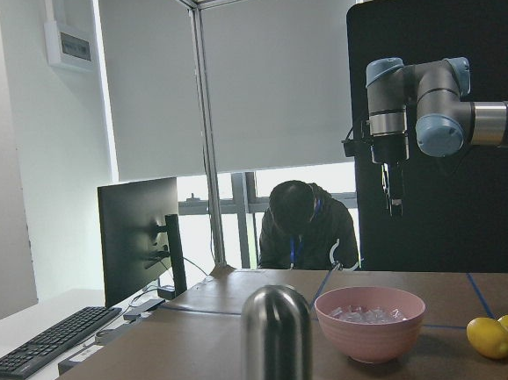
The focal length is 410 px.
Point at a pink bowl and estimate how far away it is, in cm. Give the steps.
Location: (369, 342)
Opposite edges: (320, 325), (421, 325)
Size in the image = 421 - 320 = 101 px
True size: about 17.3 cm
Depth = focal length * true size / size in the image = 410 * 17.3 / 101 = 70.2 cm
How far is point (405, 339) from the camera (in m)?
0.694
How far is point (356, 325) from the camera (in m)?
0.690
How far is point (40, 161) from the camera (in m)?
2.382
